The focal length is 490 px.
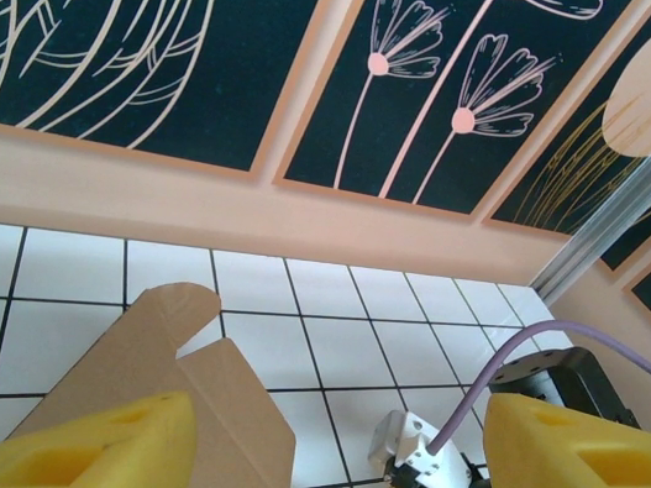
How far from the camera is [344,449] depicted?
0.482 meters

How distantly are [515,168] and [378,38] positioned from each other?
30.8cm

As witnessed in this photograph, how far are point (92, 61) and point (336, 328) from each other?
38.5cm

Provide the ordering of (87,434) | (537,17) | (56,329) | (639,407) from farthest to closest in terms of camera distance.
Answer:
(639,407) > (537,17) > (56,329) > (87,434)

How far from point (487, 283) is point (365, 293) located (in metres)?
0.272

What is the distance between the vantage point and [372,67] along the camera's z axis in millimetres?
516

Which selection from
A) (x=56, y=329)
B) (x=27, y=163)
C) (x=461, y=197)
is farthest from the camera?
(x=461, y=197)

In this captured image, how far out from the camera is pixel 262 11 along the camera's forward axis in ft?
1.460

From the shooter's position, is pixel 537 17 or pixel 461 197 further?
pixel 461 197

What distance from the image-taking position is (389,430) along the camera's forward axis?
1.124 ft

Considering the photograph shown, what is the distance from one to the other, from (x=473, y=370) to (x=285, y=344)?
0.882 ft

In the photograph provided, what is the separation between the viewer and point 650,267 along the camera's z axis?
772 mm

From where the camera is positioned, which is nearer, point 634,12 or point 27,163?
point 27,163

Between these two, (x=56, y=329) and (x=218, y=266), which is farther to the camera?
(x=218, y=266)

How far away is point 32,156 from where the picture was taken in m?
0.479

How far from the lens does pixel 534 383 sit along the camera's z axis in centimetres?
30.9

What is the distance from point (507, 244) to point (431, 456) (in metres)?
0.547

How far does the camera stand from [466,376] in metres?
0.635

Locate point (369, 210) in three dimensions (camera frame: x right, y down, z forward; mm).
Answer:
(61, -45, 665)

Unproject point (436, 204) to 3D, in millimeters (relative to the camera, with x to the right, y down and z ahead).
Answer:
(159, -56, 695)

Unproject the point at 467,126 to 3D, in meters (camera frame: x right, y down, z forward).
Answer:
(0.179, -0.148, 0.610)

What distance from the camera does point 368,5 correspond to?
468 millimetres

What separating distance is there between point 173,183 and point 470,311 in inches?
18.57
